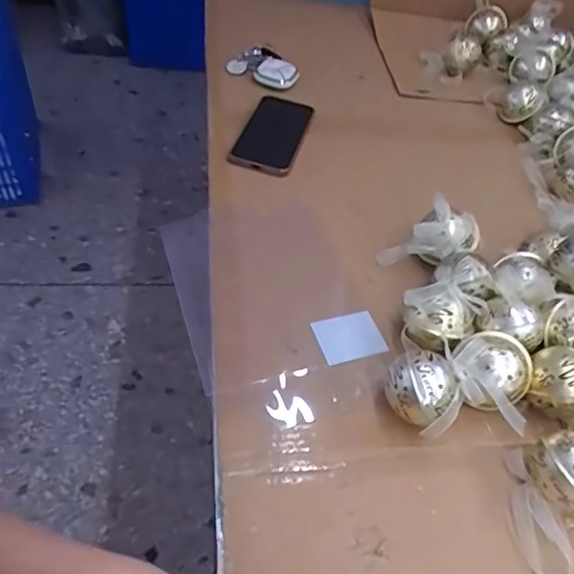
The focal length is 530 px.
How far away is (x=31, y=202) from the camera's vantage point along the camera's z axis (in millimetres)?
1656

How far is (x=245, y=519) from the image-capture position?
34.7 centimetres

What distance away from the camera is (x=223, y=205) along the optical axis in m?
0.542

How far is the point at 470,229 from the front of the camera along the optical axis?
0.506 m

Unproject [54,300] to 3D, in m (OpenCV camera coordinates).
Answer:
(-0.624, 0.037, 1.434)

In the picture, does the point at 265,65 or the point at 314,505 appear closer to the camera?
the point at 314,505

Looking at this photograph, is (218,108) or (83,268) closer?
(218,108)

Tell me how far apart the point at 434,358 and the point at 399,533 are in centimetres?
12.3

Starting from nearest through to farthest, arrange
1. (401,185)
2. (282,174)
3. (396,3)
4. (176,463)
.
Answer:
(282,174) < (401,185) < (396,3) < (176,463)

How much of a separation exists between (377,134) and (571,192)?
0.812 ft

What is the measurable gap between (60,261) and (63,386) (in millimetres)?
439

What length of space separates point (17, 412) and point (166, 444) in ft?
1.129

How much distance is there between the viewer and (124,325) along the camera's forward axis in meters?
1.411

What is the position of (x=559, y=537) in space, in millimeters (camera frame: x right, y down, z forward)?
(185, 170, 353)

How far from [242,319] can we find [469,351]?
0.600ft

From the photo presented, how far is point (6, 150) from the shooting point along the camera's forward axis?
1.513m

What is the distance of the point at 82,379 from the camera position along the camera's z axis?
4.210ft

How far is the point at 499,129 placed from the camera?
2.451ft

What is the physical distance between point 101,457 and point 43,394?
221mm

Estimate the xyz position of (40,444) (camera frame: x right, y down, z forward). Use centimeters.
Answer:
(-54.1, 34.5, 116.7)

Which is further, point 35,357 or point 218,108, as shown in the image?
point 35,357

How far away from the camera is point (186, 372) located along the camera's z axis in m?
1.335

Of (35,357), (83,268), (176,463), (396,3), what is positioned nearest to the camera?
(396,3)
